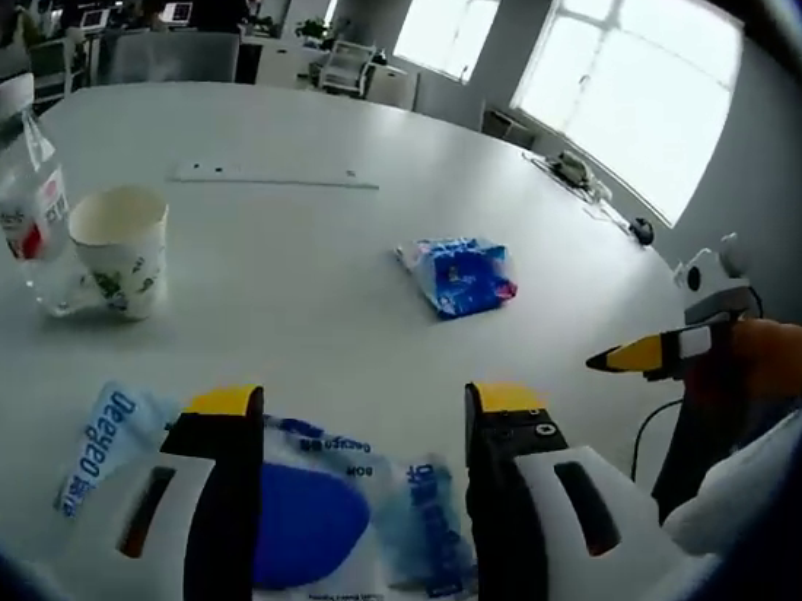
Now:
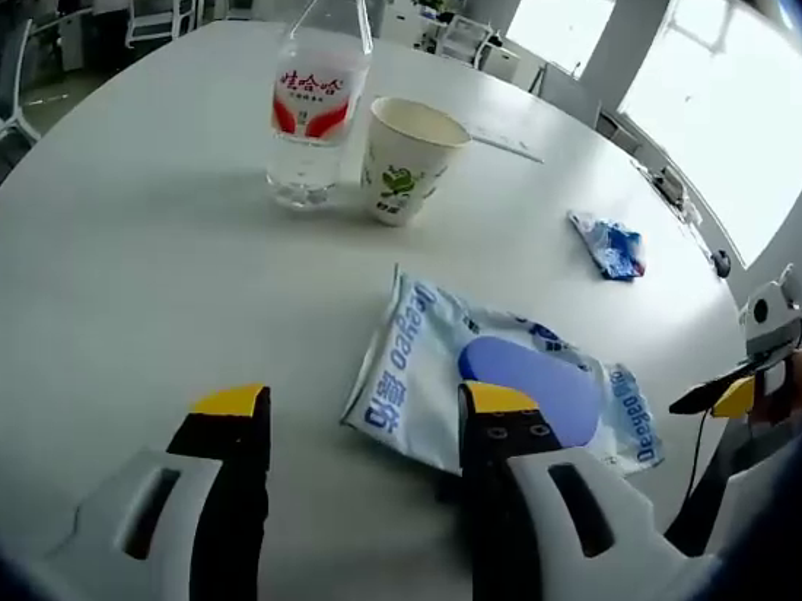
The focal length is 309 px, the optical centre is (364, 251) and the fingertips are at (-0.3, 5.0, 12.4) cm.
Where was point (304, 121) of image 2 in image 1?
[19, 247]
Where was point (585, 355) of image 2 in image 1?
[362, 453]
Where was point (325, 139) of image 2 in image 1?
[41, 257]
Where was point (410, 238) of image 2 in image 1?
[158, 327]
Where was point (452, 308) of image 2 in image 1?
[154, 416]
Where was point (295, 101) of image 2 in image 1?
[7, 232]
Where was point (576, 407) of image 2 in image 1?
[318, 533]
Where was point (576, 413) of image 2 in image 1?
[315, 542]
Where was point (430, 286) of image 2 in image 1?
[134, 392]
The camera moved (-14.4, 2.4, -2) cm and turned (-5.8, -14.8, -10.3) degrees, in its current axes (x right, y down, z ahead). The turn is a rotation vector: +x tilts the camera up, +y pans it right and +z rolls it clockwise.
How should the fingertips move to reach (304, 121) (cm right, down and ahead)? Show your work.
In image 1: (19, 247)
Lens distortion: too large to triangulate
Depth ≈ 16.5 cm
Right of the camera ≈ -3.5 cm
Down from the camera ≈ -7.5 cm
From the fingertips = (right, down, depth) − fingertips = (-3.5, -7.5, 16.5) − (-0.3, 5.0, 12.4) = (-3.2, -12.5, 4.1) cm
Is that point where the fingertips would close? no
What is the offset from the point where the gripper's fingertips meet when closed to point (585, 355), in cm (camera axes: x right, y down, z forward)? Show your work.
In image 1: (362, 453)
Lens distortion: too large to triangulate
Depth ≈ 17.8 cm
Right of the camera ≈ 16.5 cm
Down from the camera ≈ 7.8 cm
From the fingertips = (right, down, depth) − fingertips = (16.5, 7.8, 17.8) − (-0.3, 5.0, 12.4) = (16.8, 2.8, 5.4) cm
Is that point where the fingertips would close? no
